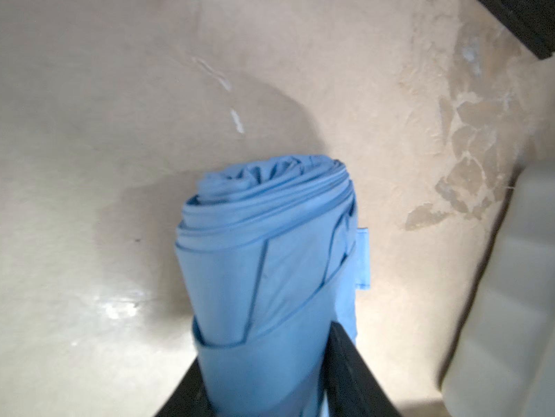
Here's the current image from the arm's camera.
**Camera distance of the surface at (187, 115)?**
~0.087 m

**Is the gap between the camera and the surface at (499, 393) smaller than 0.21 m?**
yes

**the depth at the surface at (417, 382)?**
~0.156 m

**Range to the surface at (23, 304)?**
~0.084 m

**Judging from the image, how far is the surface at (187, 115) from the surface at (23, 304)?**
~0.085 m

